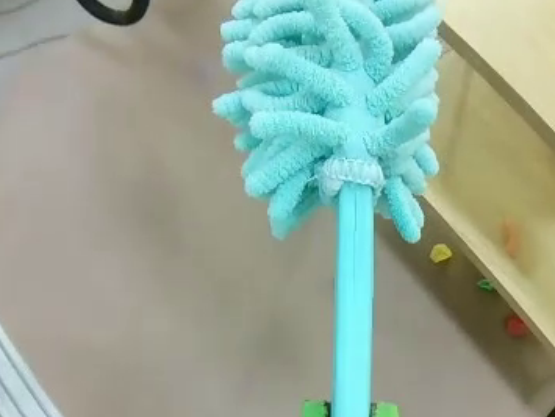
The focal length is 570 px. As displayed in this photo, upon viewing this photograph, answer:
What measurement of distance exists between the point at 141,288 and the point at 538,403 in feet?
1.51

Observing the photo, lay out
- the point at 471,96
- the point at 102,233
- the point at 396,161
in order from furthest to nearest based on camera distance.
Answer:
the point at 102,233 → the point at 471,96 → the point at 396,161

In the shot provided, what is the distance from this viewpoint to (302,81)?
162 millimetres

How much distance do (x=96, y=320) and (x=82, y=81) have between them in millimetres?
338

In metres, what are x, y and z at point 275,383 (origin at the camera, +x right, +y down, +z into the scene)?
(-0.003, 0.182, 0.577)

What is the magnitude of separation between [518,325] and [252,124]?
526 mm

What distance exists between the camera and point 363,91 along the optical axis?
163 millimetres

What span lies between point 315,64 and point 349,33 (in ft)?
0.04

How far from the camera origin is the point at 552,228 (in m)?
0.47

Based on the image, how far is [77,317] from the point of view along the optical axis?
61.6 cm

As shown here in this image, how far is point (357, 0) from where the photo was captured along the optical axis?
0.535ft

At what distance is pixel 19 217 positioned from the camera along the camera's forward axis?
0.67m

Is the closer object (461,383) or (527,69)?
(527,69)

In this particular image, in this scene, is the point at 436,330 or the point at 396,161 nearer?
the point at 396,161

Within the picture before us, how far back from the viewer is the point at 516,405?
55.1 centimetres

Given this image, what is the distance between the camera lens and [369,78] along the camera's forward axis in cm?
16.4

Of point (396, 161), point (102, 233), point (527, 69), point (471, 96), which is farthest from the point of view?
point (102, 233)

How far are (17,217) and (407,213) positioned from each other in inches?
24.42

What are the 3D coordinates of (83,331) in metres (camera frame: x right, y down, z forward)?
(-0.220, 0.135, 0.609)

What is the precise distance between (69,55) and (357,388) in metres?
0.75

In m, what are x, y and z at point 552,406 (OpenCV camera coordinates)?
(0.301, 0.212, 0.547)

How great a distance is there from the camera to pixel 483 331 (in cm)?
58.6
